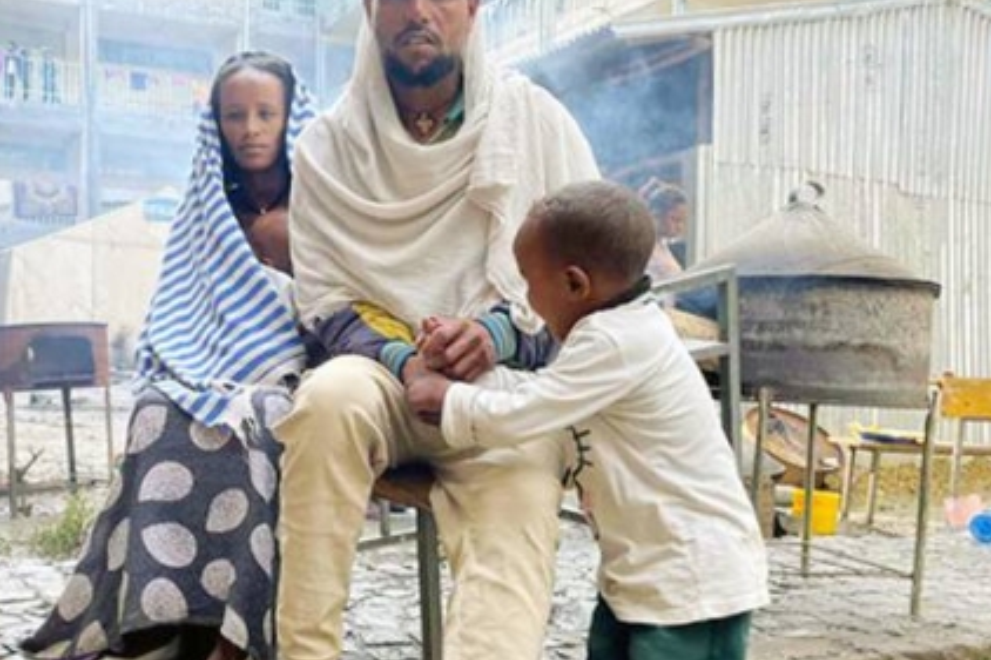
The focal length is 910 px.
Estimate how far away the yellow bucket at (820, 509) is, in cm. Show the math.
Opposite edges: (791, 512), (840, 512)
Physical size ≈ 22.5 cm
Apparent size = 840 − 791 = 49 px
Depth = focal length × physical size ÷ apparent size = 910 × 22.5 ÷ 49 = 417.9 cm
